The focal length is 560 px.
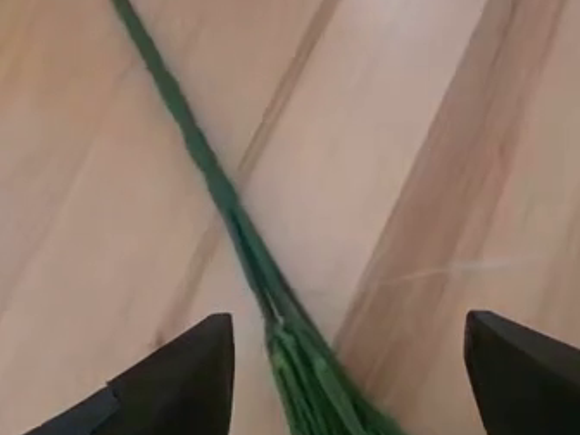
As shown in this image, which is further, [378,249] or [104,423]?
[378,249]

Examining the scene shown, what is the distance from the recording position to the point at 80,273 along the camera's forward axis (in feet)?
0.552

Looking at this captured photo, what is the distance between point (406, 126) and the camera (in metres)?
0.167

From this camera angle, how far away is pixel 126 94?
0.180m

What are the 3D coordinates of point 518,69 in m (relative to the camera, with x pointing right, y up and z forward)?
(0.068, 0.044, 0.167)

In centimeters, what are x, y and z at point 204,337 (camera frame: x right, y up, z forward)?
(-1.4, -1.9, 9.0)

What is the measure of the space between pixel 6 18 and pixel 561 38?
0.590 feet

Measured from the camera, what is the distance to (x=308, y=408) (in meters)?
0.148

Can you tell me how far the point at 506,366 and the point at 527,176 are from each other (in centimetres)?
8.9

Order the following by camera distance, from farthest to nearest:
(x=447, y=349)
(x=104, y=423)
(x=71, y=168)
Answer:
1. (x=71, y=168)
2. (x=447, y=349)
3. (x=104, y=423)

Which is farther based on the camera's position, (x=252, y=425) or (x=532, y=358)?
(x=252, y=425)

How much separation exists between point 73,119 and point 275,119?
0.065m

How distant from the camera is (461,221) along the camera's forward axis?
158mm

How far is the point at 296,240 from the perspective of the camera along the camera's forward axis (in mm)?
163

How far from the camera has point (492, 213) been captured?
0.158m

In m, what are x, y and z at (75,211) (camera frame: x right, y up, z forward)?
(-0.066, 0.002, 0.173)

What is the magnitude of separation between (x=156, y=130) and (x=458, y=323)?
10.7 centimetres

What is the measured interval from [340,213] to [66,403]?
9.7cm

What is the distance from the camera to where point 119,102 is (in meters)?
0.180

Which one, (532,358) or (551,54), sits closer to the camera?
(532,358)

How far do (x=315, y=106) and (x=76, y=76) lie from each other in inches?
3.10

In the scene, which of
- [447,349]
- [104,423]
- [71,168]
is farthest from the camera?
[71,168]

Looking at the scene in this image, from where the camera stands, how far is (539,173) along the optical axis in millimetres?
159
